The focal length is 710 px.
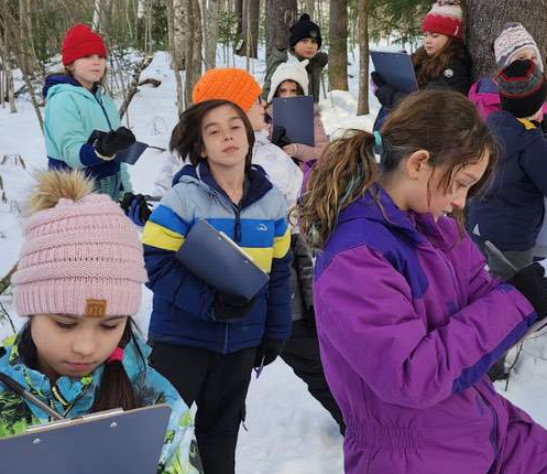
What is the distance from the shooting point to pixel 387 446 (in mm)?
1772

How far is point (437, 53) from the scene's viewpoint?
431cm

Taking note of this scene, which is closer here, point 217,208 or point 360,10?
point 217,208

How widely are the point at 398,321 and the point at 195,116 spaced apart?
1499 mm

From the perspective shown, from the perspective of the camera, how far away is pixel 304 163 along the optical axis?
4233 mm

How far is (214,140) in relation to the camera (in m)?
2.80

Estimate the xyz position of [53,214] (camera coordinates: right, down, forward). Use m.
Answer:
(-0.46, -0.05, 1.54)

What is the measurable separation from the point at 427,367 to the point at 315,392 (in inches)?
84.8

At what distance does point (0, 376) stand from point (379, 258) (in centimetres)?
87

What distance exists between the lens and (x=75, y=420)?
1.16m

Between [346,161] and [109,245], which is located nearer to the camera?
[109,245]

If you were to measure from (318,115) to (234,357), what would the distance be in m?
2.70

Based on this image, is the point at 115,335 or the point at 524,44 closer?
the point at 115,335

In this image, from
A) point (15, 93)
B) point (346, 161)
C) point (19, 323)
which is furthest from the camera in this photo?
point (15, 93)

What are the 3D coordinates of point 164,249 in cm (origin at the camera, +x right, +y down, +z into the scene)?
(-42, 5, 278)

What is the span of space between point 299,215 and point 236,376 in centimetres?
120

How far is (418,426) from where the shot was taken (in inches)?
68.8

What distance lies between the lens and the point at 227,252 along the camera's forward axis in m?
2.60

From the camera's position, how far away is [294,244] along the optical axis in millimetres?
3493

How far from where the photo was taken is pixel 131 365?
1.60 meters

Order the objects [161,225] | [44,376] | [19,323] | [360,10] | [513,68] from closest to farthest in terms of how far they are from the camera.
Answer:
[44,376] → [161,225] → [513,68] → [19,323] → [360,10]

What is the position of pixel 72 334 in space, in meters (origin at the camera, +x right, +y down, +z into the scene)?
(-0.41, 0.20, 1.47)

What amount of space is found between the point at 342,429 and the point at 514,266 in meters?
1.25
